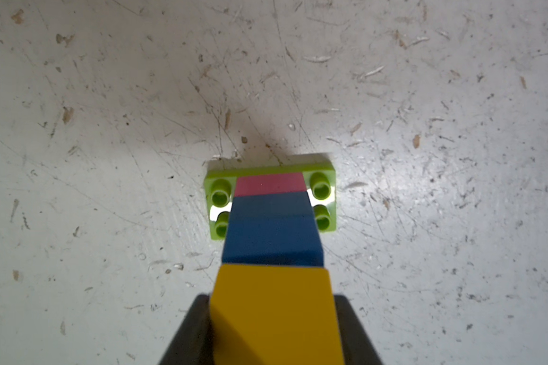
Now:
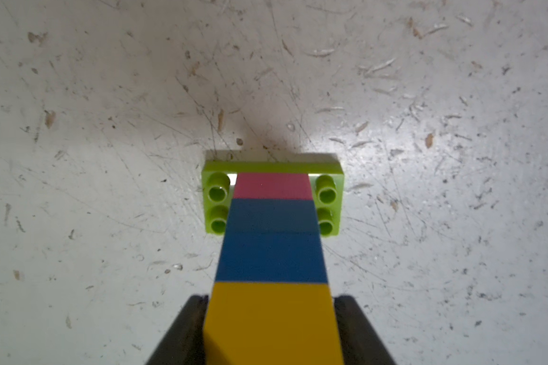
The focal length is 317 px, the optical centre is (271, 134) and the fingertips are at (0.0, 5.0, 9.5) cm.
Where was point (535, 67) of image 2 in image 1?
[505, 76]
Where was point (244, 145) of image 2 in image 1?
[248, 143]
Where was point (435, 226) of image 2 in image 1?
[424, 225]
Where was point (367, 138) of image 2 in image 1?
[361, 138]
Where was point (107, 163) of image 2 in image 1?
[118, 159]
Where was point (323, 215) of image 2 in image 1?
[320, 210]
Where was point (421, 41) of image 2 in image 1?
[406, 51]
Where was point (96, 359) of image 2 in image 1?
out of view
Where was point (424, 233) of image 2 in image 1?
[415, 231]
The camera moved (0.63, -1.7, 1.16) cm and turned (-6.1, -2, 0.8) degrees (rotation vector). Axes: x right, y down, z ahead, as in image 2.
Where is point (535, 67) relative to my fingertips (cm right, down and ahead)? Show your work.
Same point in image 1: (505, 76)
Lens distortion: small
Corrected for the turn = (505, 76) rotated by (6.1, 2, -0.8) degrees = (528, 35)
Shift in y = 35 - 67 = -32 px
Pixels from centre = 35 - 134 = -99 px
Depth = (focal length × move down - pixels from centre × move ahead) / shift = (317 × (-1.7) - (-99) × 1.16) / (-32) = (-538.9 - (-114.84)) / (-32) = -424.06 / (-32) = 13.3 cm
Right of the camera ≈ 11.2 cm
Down from the camera ≈ -2.6 cm
From the fingertips = (right, down, depth) - fingertips = (11.2, -2.6, 13.3) - (0.0, 5.0, 9.5) = (11.2, -7.6, 3.8) cm
Between the fingers? no
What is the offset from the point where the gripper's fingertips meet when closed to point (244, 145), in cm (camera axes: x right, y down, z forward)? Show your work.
Same point in image 1: (248, 143)
Lens distortion: small
Corrected for the turn = (248, 143) rotated by (6.1, 2, -0.8) degrees = (259, 109)
Shift in y = 109 - 145 = -36 px
Pixels from centre = 109 - 134 = -25 px
Depth = (focal length × move down - pixels from centre × move ahead) / shift = (317 × (-1.7) - (-25) × 1.16) / (-36) = (-538.9 - (-29)) / (-36) = -509.9 / (-36) = 14.2 cm
Right of the camera = (x - centre x) × depth / focal length = (244 - 271) × 14.2 / 317 = -1.2 cm
Down from the camera = (y - centre y) × depth / focal length = (145 - 134) × 14.2 / 317 = 0.5 cm
From the fingertips = (right, down, depth) - fingertips = (-1.2, 0.5, 14.2) - (0.0, 5.0, 9.5) = (-1.2, -4.5, 4.7) cm
Between the fingers? no
